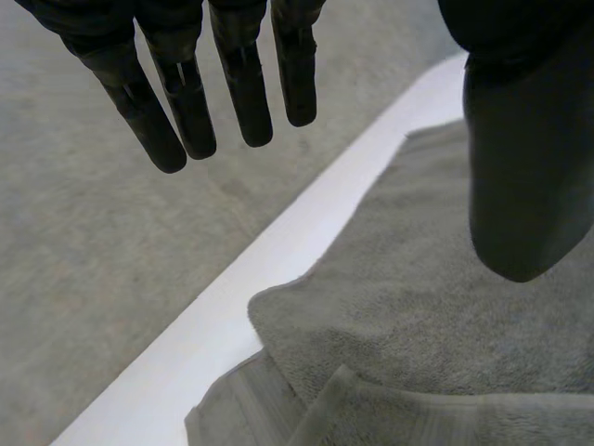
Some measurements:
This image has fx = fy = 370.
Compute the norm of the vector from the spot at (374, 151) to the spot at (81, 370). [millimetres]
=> 649
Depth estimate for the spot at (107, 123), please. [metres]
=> 0.590
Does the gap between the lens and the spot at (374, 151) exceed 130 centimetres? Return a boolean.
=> false
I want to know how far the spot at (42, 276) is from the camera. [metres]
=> 0.556
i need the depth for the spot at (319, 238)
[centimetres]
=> 57.9
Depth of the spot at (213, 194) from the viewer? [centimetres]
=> 68.2
